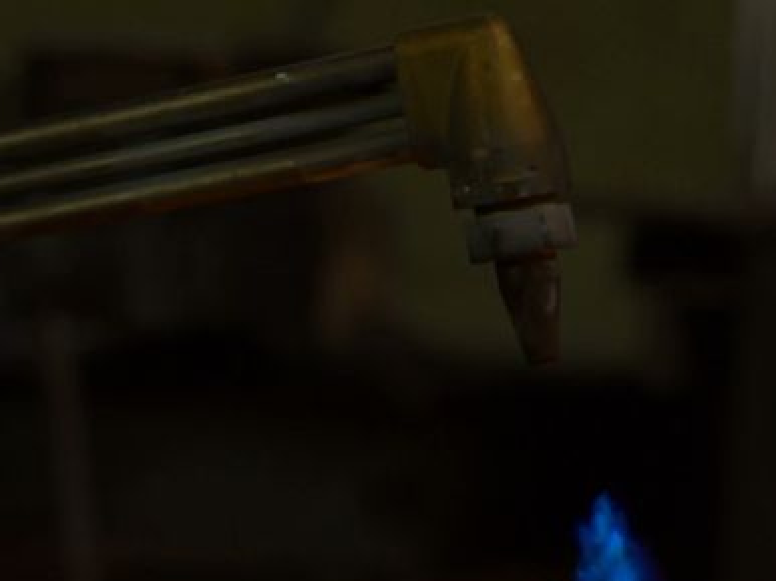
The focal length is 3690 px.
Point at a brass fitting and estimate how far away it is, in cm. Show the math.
Position in the image: (495, 159)
Edges: (447, 25), (555, 354)
Apparent span = sqrt((555 - 447)**2 + (354 - 25)**2) = 346 px
True span ~ 10.2 cm
Distance from the camera = focal length * true span / apparent span = 3690 * 10.2 / 346 = 108.8 cm
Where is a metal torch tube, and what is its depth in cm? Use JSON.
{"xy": [31, 139], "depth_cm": 110.9}
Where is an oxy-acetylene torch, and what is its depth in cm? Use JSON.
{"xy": [49, 191], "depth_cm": 112.8}
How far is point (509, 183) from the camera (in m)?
1.085
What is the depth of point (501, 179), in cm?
108.5
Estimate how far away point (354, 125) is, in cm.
109.9
